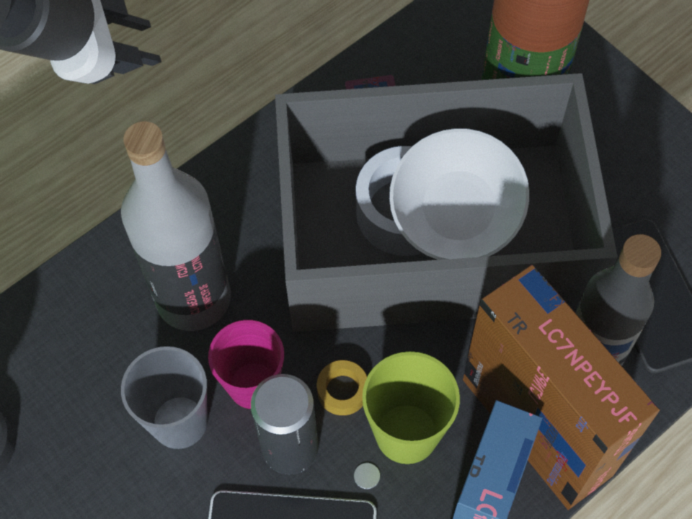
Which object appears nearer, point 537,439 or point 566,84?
point 537,439

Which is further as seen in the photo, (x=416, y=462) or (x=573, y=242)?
(x=573, y=242)

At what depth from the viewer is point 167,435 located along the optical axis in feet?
3.451

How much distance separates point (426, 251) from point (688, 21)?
1.167 meters

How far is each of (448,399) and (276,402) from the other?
0.162 m

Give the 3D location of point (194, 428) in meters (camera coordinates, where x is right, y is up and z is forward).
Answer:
(-0.137, -0.153, 1.071)

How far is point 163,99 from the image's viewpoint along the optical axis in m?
2.014

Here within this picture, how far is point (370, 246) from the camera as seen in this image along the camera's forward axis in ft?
3.949

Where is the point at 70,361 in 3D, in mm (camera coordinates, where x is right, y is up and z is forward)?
(-270, -100, 1157)

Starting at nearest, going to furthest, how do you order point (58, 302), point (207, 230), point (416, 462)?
1. point (207, 230)
2. point (416, 462)
3. point (58, 302)

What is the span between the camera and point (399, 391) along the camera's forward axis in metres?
1.101

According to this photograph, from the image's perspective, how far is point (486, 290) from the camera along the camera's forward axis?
3.647 ft

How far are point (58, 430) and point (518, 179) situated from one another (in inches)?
19.68

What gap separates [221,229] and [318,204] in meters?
0.104

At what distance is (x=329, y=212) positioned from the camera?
122.2 centimetres

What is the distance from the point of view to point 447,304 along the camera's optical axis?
1134mm

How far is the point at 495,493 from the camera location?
0.933 m
